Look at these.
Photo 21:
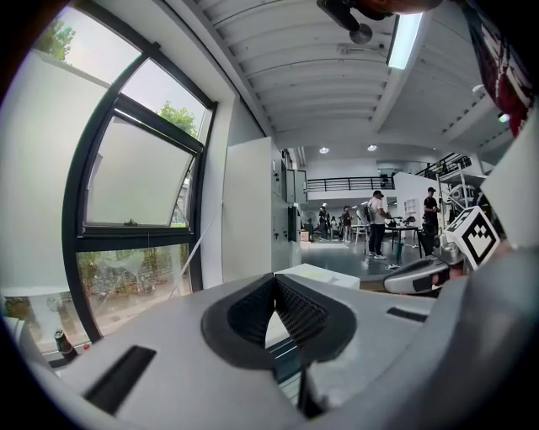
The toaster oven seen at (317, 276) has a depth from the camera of 37.2cm.
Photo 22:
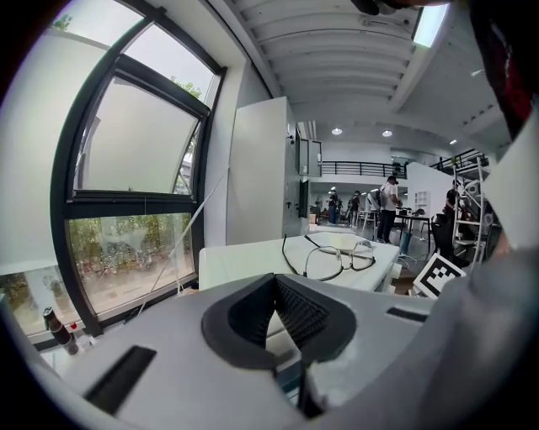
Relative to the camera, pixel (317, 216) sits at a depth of 559.4cm.
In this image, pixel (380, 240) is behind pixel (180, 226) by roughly 149.4cm.
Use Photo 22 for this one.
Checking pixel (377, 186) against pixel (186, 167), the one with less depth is pixel (186, 167).
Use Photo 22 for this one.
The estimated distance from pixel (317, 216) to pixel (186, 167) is 547.9cm.
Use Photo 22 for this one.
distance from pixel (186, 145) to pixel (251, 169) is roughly 70.5cm
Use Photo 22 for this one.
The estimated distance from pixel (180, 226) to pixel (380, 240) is 373.8cm.
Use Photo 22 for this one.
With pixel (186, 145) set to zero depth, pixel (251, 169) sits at -13.0cm.
